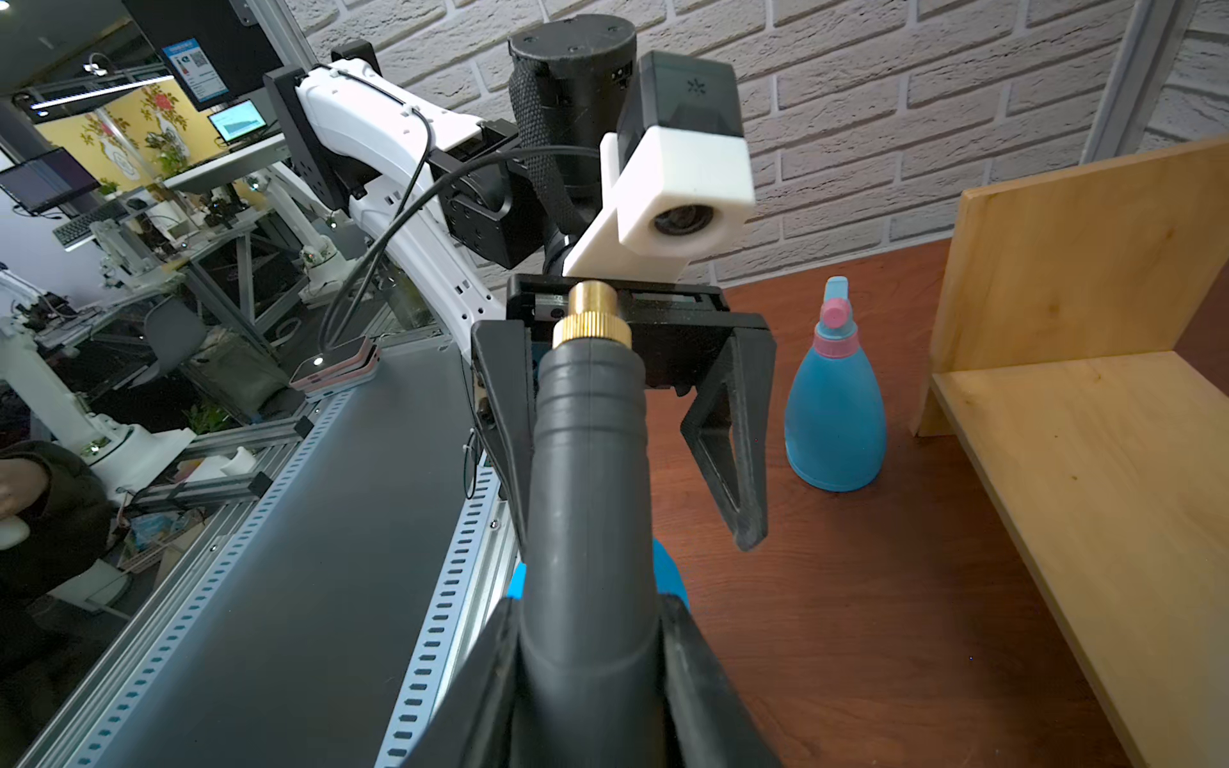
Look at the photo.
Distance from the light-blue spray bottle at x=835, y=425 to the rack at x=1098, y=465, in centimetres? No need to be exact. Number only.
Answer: 15
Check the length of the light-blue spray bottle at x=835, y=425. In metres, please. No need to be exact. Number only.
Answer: 0.19
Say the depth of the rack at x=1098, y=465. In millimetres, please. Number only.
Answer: 284
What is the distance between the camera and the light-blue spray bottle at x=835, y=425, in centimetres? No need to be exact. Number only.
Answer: 36
